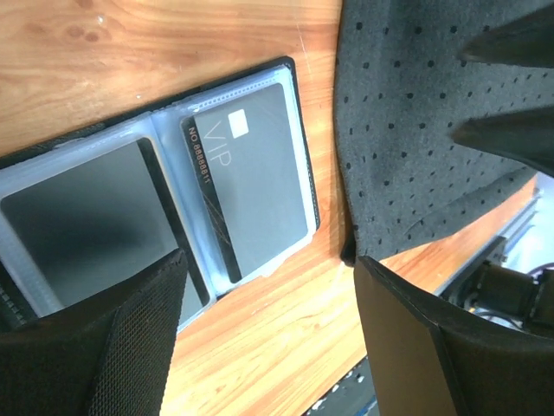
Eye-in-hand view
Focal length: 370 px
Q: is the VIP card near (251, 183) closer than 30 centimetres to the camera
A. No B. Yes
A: B. Yes
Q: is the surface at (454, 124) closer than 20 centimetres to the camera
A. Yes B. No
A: B. No
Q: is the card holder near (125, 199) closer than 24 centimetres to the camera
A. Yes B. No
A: A. Yes
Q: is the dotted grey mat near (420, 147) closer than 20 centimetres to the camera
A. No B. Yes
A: A. No
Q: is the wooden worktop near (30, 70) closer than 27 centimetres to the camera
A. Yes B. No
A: A. Yes
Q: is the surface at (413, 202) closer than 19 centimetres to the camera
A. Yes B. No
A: B. No
